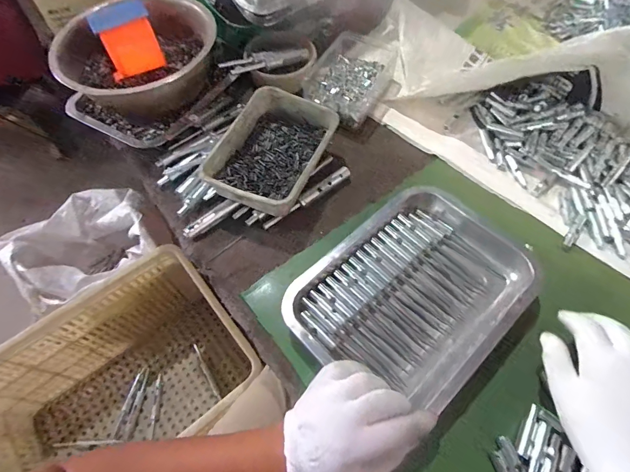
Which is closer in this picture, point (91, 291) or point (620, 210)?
point (620, 210)

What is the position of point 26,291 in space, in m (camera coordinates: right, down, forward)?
(-0.634, 0.122, 0.802)

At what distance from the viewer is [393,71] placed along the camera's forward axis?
1.973ft

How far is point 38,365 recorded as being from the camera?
800mm

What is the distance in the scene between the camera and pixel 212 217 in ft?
1.55

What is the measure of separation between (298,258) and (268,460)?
21.8 cm

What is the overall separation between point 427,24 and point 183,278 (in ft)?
2.51

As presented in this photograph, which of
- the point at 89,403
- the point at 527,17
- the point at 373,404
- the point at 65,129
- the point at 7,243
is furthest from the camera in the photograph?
the point at 65,129

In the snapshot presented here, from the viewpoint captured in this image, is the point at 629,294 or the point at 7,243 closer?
the point at 629,294

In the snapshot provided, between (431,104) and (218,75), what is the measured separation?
34.9cm

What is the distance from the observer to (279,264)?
1.491 feet

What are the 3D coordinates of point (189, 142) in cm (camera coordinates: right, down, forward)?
(-18.6, -14.0, 54.5)

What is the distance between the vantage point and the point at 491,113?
0.56 m

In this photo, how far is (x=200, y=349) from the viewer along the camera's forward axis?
0.97 meters

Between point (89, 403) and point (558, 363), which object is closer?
point (558, 363)

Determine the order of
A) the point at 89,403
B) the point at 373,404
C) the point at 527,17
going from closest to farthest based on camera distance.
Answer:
1. the point at 373,404
2. the point at 527,17
3. the point at 89,403

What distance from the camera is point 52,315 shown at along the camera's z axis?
73.7 centimetres

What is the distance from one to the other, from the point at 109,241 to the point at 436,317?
101.9cm

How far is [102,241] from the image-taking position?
108.9cm

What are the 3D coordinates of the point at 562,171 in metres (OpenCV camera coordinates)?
(0.345, -0.090, 0.511)

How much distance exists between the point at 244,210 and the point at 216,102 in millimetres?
206

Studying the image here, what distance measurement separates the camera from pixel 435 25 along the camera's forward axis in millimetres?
631

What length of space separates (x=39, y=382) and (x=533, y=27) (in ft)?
4.19
